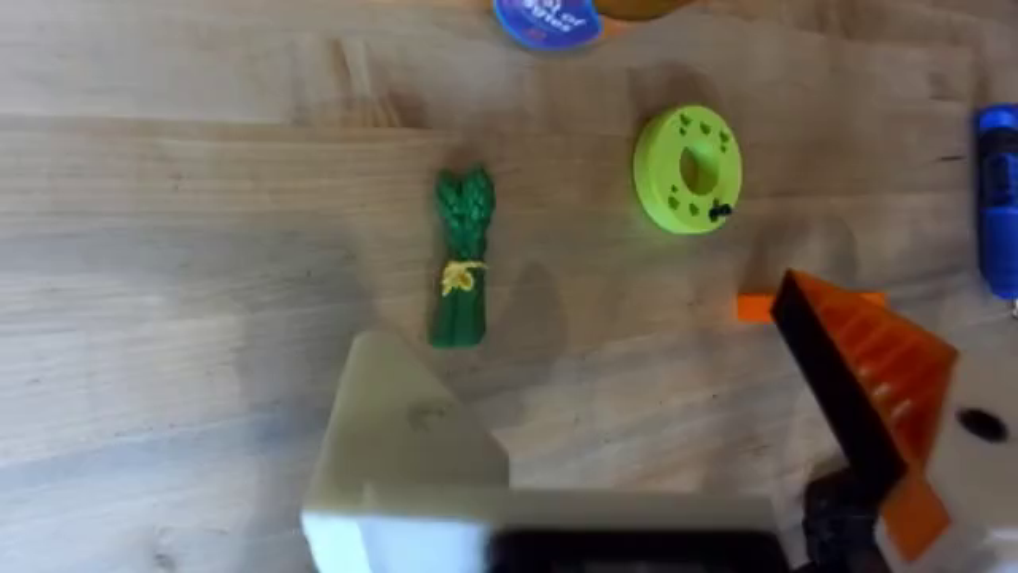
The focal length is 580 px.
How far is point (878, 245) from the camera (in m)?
0.550
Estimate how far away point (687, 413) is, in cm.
41.8
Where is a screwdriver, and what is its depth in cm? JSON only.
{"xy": [994, 118], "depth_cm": 63.2}
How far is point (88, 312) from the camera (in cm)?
24.9
